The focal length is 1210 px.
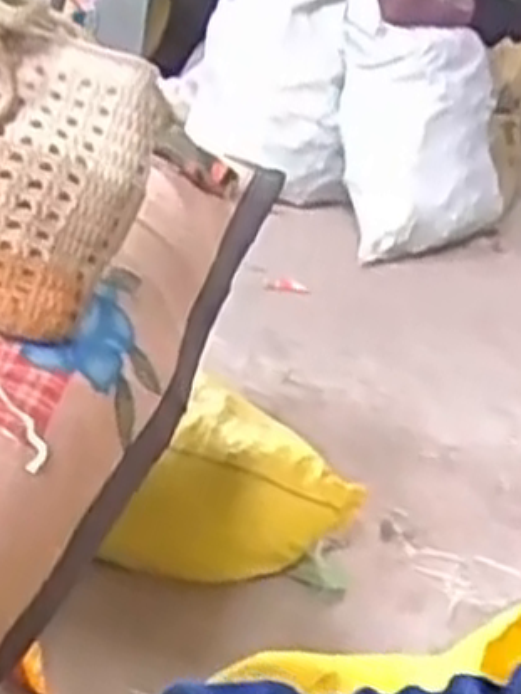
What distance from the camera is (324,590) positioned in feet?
4.416

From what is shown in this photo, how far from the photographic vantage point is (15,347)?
63.5 cm

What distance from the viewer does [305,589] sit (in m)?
1.330

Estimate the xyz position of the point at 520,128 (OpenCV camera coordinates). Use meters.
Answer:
(0.575, -0.483, 2.700)

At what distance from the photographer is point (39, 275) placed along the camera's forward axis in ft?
2.088

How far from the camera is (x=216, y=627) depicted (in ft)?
4.175

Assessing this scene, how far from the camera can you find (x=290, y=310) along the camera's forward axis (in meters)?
2.018

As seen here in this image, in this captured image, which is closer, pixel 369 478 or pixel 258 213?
pixel 258 213

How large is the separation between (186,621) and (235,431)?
0.220 meters

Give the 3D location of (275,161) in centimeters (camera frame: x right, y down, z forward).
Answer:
(2.8, -34.9, 229.6)

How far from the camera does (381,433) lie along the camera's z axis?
5.558 ft

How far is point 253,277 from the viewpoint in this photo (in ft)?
6.748

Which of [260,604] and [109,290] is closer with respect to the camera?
[109,290]

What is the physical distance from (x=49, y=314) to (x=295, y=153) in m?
1.676

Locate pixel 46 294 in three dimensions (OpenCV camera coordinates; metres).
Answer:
(-0.113, -0.028, 0.639)

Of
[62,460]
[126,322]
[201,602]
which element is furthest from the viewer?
[201,602]

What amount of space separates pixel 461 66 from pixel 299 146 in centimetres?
33.0

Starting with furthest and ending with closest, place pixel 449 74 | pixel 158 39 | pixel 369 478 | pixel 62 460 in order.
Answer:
pixel 158 39, pixel 449 74, pixel 369 478, pixel 62 460

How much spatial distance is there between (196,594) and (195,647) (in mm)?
68

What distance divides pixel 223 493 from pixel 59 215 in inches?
27.74

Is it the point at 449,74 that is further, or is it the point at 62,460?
the point at 449,74

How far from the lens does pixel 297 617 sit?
130.9 cm

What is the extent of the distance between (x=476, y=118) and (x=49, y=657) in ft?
4.650
